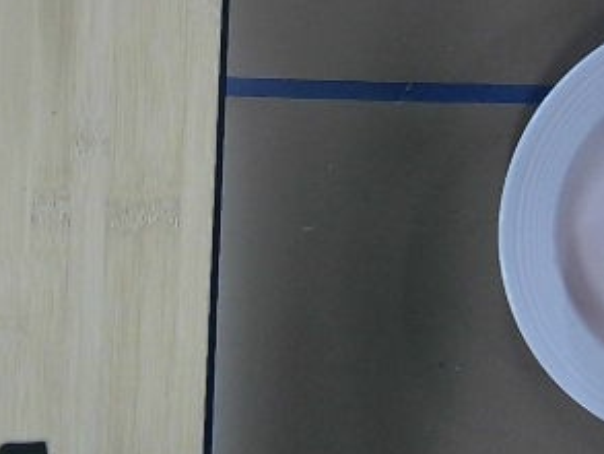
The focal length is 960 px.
The distance between the lens and the point at column 572, row 244 is 50.6 centimetres.
The distance between the lens and the point at column 58, row 238 is 49.1 centimetres.
The distance from the point at column 60, row 141 to the point at column 248, row 432 is 18.6 centimetres.
